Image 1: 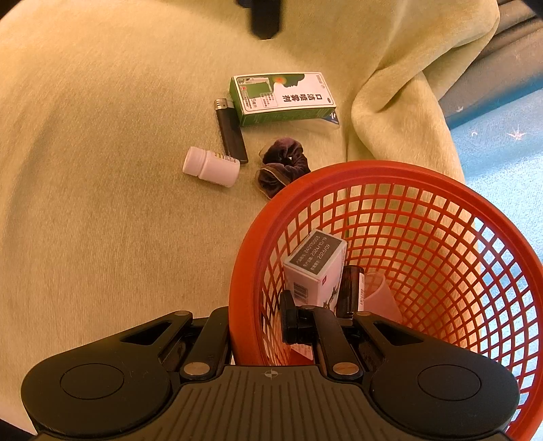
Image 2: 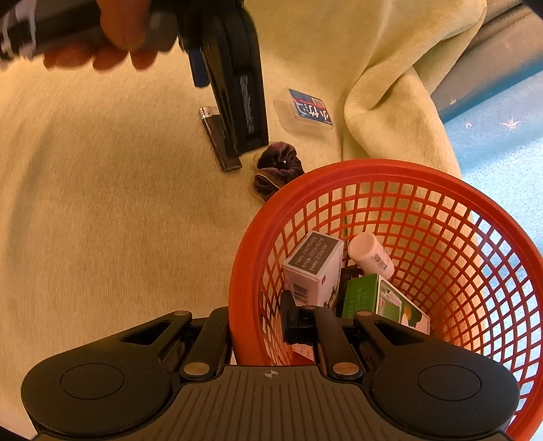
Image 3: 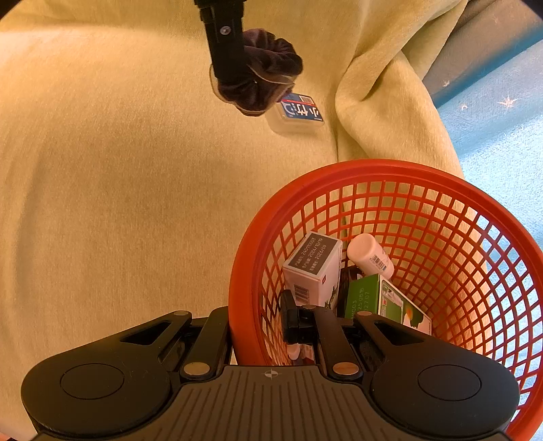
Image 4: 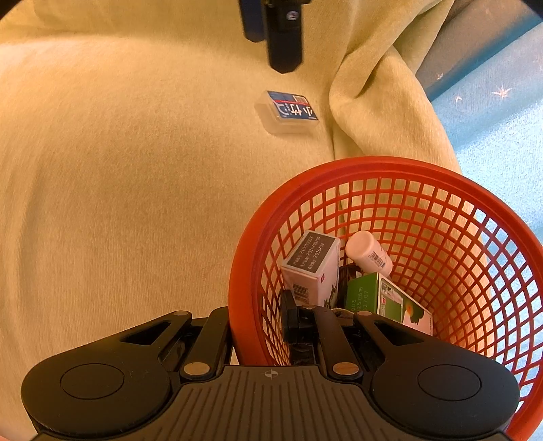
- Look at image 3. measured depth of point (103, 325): 19.0 centimeters
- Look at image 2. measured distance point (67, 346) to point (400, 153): 43.5 centimeters
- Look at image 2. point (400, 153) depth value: 26.8 centimeters
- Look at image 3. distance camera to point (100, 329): 18.9 centimeters
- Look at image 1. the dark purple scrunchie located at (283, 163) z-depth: 25.6 centimeters
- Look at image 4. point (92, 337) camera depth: 18.2 centimeters
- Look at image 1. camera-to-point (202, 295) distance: 19.6 centimeters
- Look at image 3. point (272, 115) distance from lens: 28.7 centimeters
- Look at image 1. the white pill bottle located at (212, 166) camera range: 20.7 centimeters
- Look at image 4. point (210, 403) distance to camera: 4.9 centimeters
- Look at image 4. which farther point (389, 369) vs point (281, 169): point (281, 169)
